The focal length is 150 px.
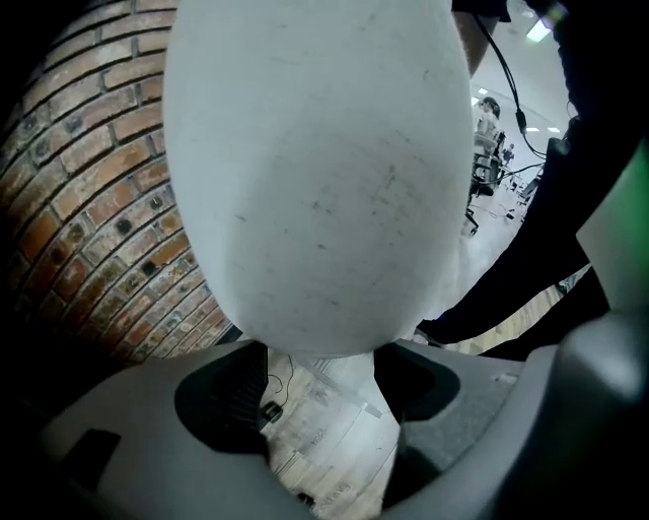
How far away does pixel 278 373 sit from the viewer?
1.712 feet

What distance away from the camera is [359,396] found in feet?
0.764

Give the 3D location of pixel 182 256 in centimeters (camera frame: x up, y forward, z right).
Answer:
(1.1, 32.1, -37.5)

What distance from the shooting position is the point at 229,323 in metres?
0.559

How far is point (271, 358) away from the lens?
22.10 inches

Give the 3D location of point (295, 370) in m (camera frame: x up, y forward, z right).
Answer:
(-0.435, 0.533, -0.115)

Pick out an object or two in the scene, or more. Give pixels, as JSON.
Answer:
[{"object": "shade", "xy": [314, 173]}]

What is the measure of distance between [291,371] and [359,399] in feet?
1.315

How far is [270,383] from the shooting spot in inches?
19.35

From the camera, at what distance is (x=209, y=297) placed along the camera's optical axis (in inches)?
17.26

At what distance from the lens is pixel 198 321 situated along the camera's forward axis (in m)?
0.423

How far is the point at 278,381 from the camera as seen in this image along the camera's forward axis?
1.640ft
